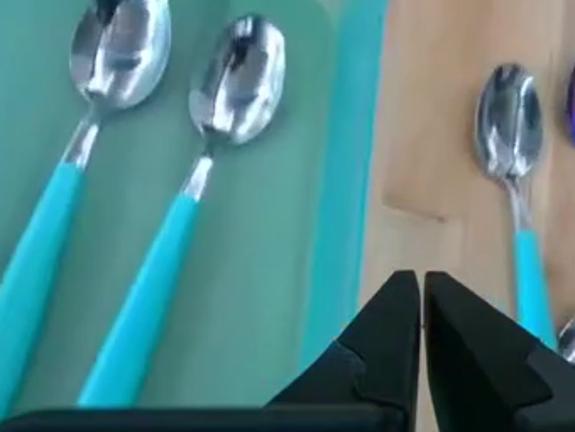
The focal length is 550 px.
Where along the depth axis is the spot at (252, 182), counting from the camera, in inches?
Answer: 9.8
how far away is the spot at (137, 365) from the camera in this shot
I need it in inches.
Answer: 8.8
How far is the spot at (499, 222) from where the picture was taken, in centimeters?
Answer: 26.3
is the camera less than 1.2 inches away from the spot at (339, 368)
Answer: No.
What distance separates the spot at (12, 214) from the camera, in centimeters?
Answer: 23.5
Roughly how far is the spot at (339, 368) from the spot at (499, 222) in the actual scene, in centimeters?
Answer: 22.0
